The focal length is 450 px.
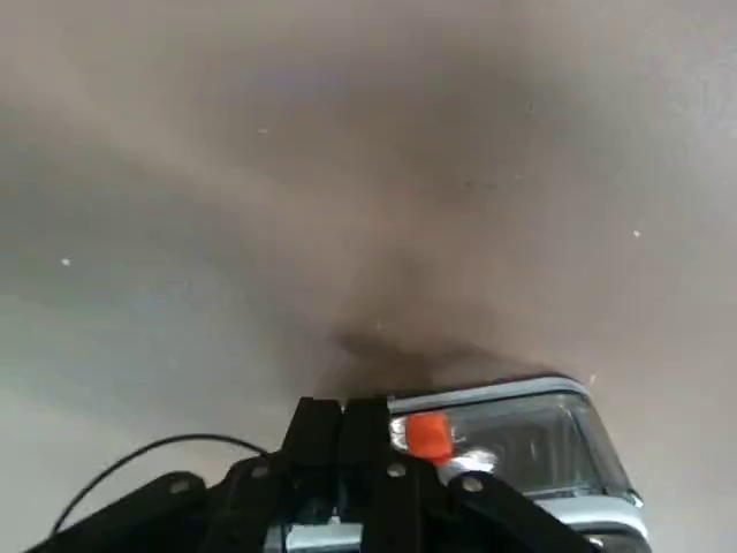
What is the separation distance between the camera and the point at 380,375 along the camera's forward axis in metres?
0.183

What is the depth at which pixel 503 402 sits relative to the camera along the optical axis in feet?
0.583

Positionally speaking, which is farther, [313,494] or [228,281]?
[228,281]

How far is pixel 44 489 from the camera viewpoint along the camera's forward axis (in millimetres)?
251

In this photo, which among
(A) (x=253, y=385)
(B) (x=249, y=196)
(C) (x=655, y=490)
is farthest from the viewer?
(C) (x=655, y=490)

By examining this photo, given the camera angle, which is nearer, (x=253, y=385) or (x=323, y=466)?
(x=323, y=466)

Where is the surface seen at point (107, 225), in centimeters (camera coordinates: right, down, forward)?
(-8.6, -1.8, 14.4)

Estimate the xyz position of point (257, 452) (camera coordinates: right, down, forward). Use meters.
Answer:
(-0.057, 0.084, 0.219)

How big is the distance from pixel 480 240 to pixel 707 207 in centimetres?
6.7

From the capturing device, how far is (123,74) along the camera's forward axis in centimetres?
11.5

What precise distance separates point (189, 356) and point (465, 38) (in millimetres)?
151

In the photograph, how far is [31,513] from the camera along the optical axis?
10.59 inches

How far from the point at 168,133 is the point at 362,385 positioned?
4.66 inches

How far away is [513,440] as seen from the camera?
167mm

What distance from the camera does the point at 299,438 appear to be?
0.391ft

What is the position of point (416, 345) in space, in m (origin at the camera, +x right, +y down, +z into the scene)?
(0.017, 0.025, 0.172)

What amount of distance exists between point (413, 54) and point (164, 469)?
0.762 feet

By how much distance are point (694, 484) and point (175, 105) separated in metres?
0.286

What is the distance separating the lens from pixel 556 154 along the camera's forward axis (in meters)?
0.125

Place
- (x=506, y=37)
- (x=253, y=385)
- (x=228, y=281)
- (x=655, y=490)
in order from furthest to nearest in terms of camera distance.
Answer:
(x=655, y=490) → (x=253, y=385) → (x=228, y=281) → (x=506, y=37)

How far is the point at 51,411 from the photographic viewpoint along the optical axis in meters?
0.206

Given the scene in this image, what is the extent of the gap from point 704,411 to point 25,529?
389 mm

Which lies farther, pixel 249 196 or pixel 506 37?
pixel 249 196
